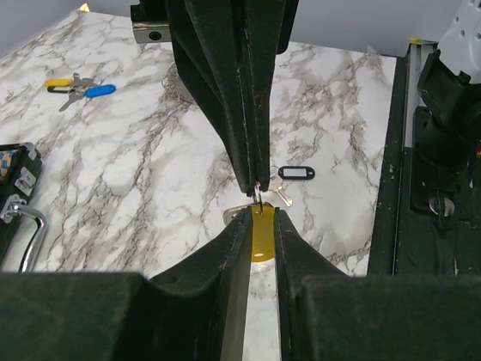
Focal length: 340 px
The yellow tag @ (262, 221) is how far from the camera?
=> 5.9in
